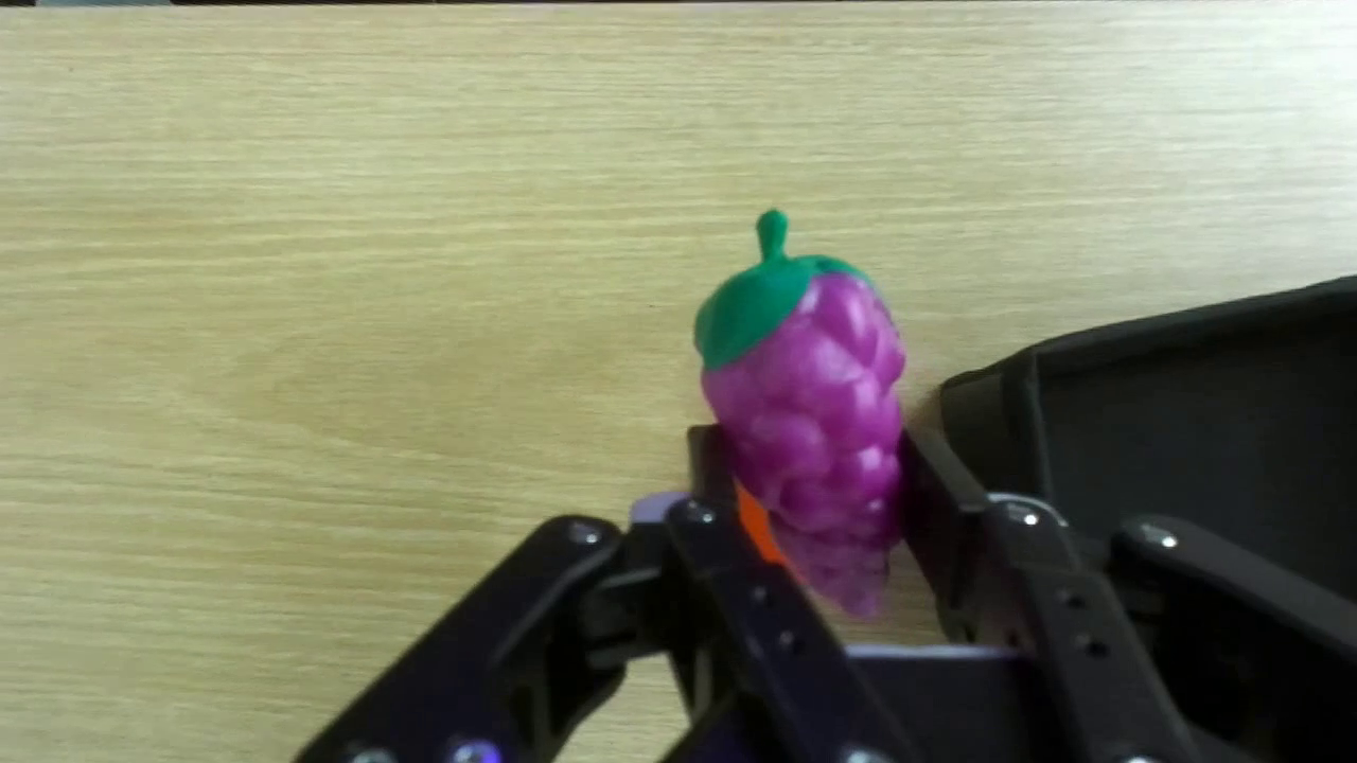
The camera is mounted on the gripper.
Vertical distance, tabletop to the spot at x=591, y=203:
0 cm.
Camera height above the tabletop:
26 cm.
